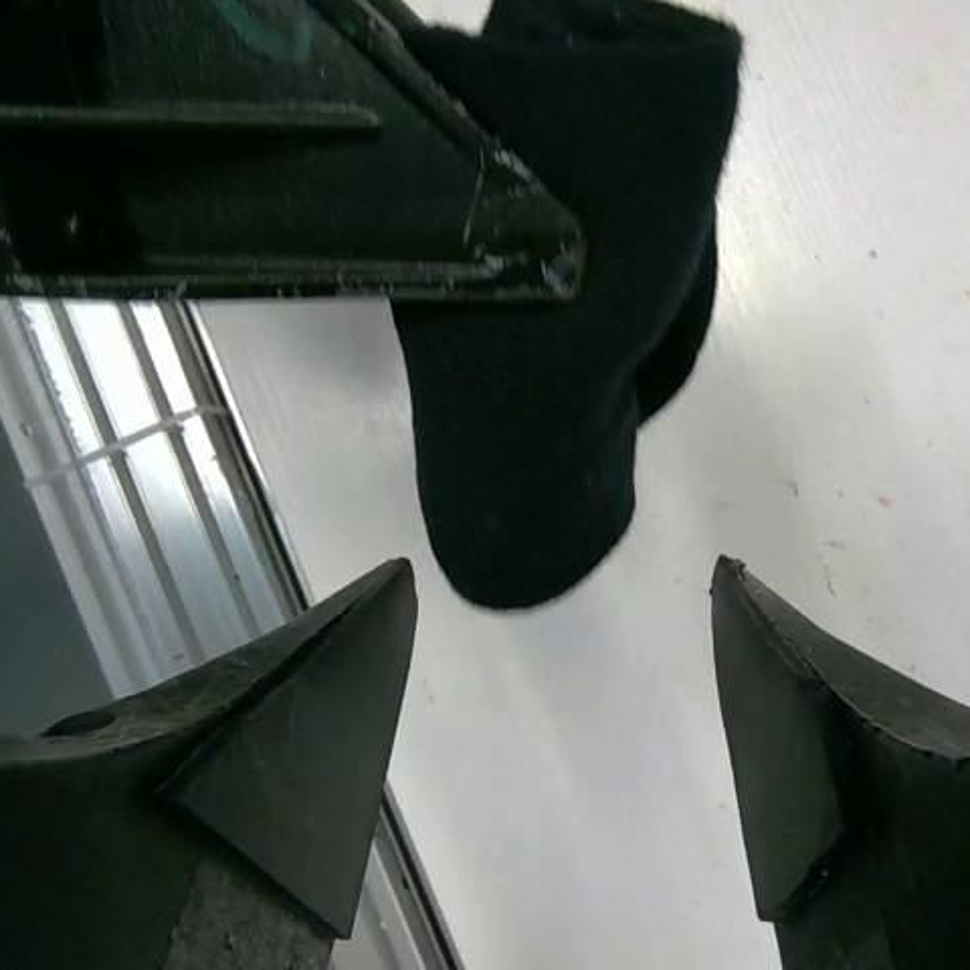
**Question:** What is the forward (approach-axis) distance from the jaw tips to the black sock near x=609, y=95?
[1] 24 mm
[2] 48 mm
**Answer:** [1] 24 mm

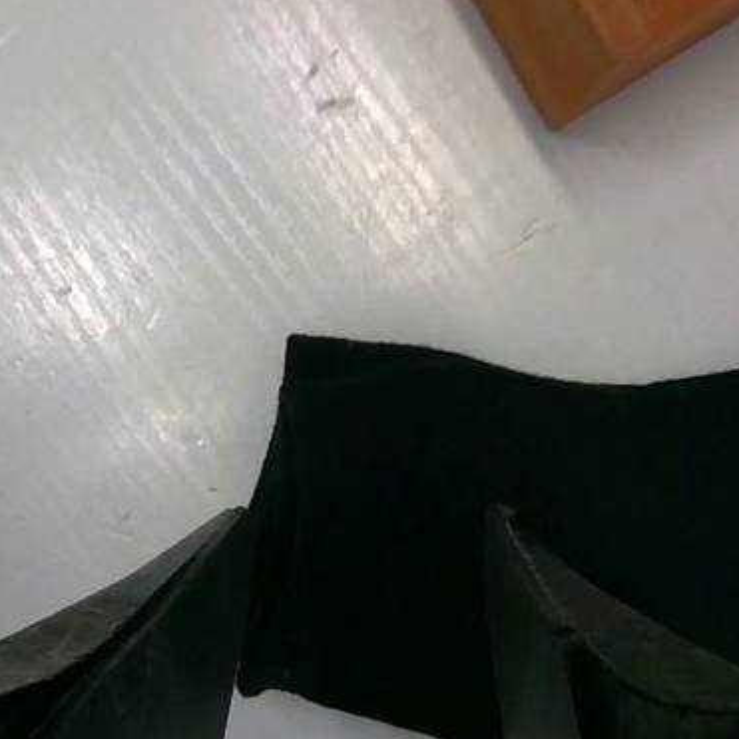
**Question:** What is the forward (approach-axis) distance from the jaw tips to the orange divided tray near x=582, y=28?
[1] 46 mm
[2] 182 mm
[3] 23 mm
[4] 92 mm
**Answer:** [1] 46 mm

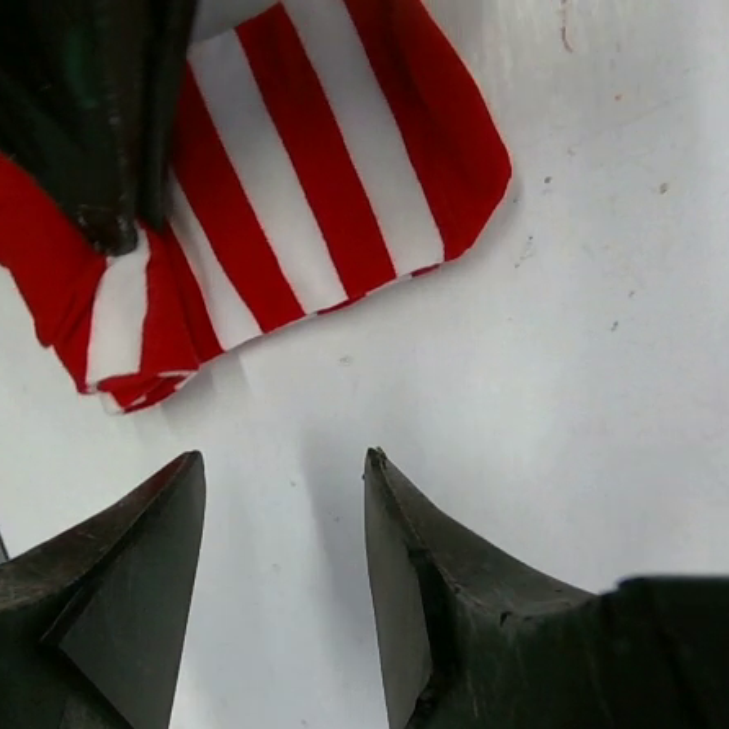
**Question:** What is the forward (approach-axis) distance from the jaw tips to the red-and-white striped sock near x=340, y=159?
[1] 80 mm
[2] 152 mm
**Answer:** [1] 80 mm

